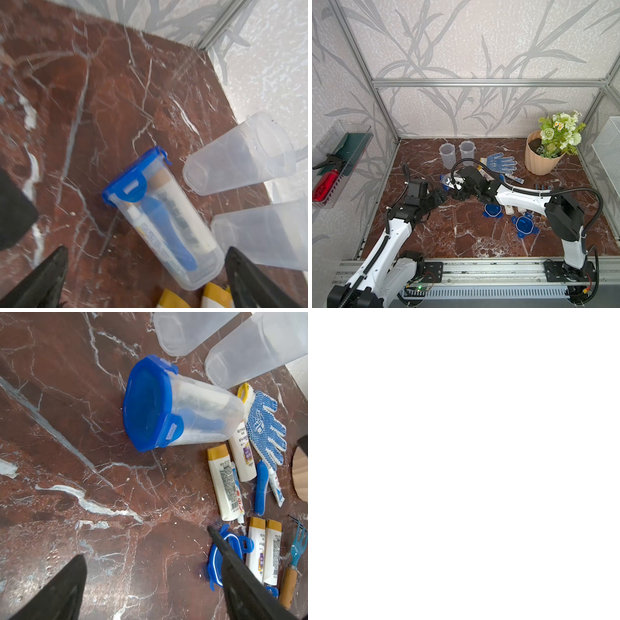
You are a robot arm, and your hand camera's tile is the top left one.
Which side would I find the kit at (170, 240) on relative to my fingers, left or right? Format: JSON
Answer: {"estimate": "right"}
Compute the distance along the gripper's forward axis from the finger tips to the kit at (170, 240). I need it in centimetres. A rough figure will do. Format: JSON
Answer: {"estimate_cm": 7}
